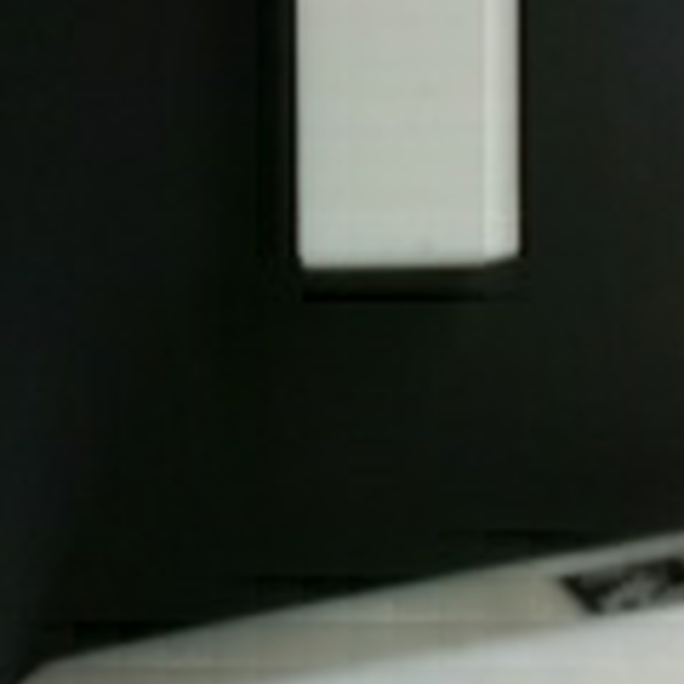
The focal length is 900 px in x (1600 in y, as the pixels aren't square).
what depth is the point at (527, 567) at
Measure in centimetres. Answer: 15.3 cm
Depth estimate for the point at (658, 190), please. Measure in centimetres. Answer: 15.4 cm
Say the depth of the point at (259, 173). Measure in centimetres. Answer: 15.3 cm
Measure how far the point at (527, 567) and the point at (179, 139) are from each other. Measure in centimetres. Answer: 7.2 cm
Between the point at (407, 99) and the point at (179, 139), which is at greater depth? Answer: the point at (179, 139)
Which one is farther, camera-wise: the point at (25, 37) or the point at (584, 624)? Answer: the point at (25, 37)
How far are the point at (259, 173) and the point at (407, 99) from each other? Measure in centimetres. Answer: 3.7 cm
